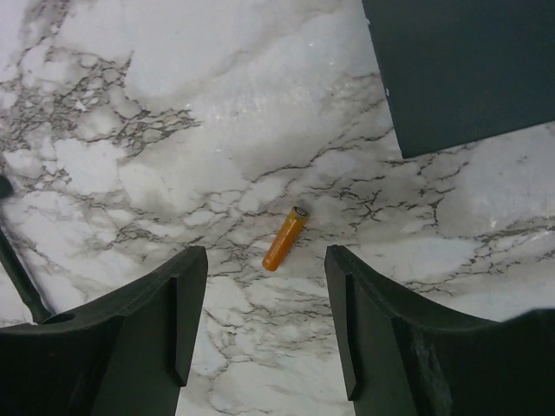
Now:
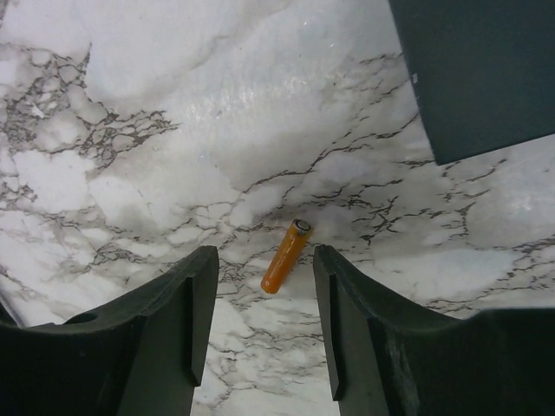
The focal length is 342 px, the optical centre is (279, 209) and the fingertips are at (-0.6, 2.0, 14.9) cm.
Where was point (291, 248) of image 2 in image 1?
[290, 232]
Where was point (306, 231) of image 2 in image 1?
[303, 217]
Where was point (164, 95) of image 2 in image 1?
[191, 97]
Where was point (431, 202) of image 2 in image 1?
[408, 196]
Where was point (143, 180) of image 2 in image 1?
[166, 168]
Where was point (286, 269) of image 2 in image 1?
[284, 251]
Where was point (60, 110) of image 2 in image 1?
[100, 105]
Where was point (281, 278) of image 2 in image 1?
[279, 259]
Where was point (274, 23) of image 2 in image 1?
[285, 44]
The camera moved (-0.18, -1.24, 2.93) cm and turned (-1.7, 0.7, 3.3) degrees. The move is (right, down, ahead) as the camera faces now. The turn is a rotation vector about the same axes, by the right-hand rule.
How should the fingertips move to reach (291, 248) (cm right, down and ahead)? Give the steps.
Match in image 1: (290, 232)
Lens distortion: small
Without the rotation = (290, 232) rotated by (1.7, -0.7, -3.3) degrees = (287, 221)
Parallax in y = 221 - 248 = -27 px
Pixels from centre = 221 - 209 = 12 px
Depth = (focal length * move down - pixels from centre * move ahead) / parallax = (342 * (-1.24) - 12 * 2.93) / (-27) = (-424.08 - 35.16) / (-27) = -459.24 / (-27) = 17.0 cm
Right of the camera = (x - centre x) * depth / focal length = (291 - 279) * 17.0 / 342 = 0.6 cm
Down from the camera = (y - centre y) * depth / focal length = (248 - 209) * 17.0 / 342 = 1.9 cm
From the fingertips = (right, down, depth) - fingertips = (0.6, 1.9, 17.0) - (-0.6, 2.0, 14.9) = (1.2, -0.1, 2.1) cm
Between the fingers? maybe
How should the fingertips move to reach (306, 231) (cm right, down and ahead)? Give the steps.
Match in image 1: (303, 217)
Lens distortion: small
Without the rotation = (303, 217) rotated by (1.7, -0.7, -3.3) degrees = (299, 206)
Parallax in y = 206 - 231 = -25 px
Pixels from centre = 206 - 209 = -3 px
Depth = (focal length * move down - pixels from centre * move ahead) / parallax = (342 * (-1.24) - (-3) * 2.93) / (-25) = (-424.08 - (-8.79)) / (-25) = -415.29 / (-25) = 16.6 cm
Right of the camera = (x - centre x) * depth / focal length = (306 - 279) * 16.6 / 342 = 1.3 cm
Down from the camera = (y - centre y) * depth / focal length = (231 - 209) * 16.6 / 342 = 1.1 cm
From the fingertips = (right, down, depth) - fingertips = (1.3, 1.1, 16.6) - (-0.6, 2.0, 14.9) = (1.9, -0.9, 1.7) cm
Between the fingers? no
